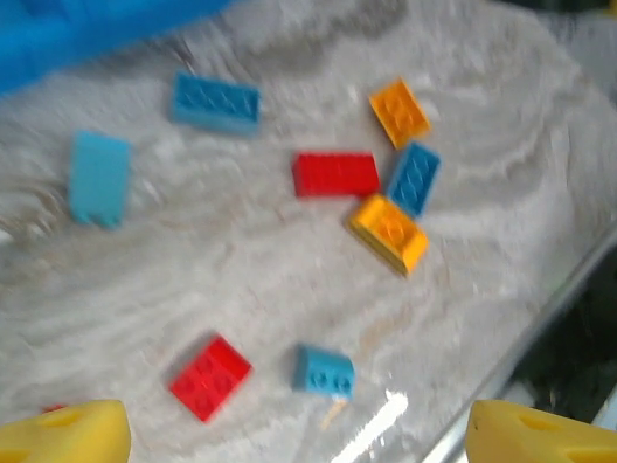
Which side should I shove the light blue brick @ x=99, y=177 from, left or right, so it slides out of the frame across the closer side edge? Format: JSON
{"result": "right"}
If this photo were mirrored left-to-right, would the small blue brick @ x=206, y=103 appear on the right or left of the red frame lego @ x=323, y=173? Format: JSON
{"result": "right"}
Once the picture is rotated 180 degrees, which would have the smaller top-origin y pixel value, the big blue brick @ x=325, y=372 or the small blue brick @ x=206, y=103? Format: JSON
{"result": "the big blue brick"}
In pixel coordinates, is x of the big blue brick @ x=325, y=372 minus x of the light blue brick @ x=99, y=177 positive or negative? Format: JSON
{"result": "positive"}
